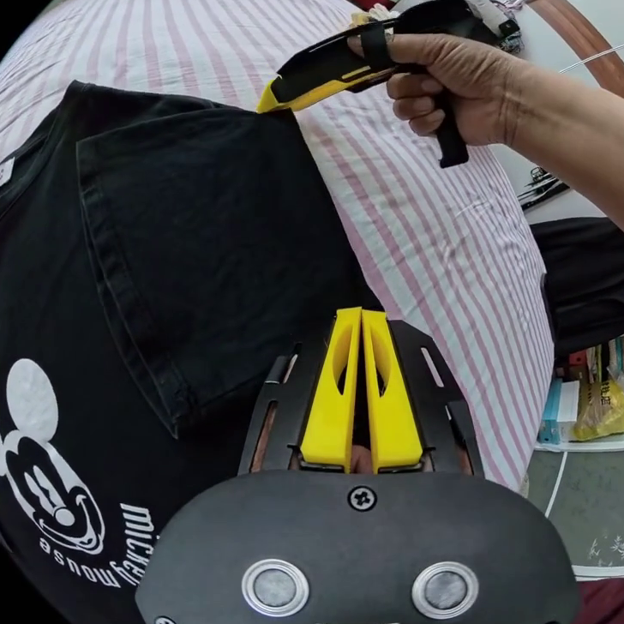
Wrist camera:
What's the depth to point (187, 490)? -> 0.134 m
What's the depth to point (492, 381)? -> 0.318 m
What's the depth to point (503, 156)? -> 1.000 m
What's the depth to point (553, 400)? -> 1.280 m
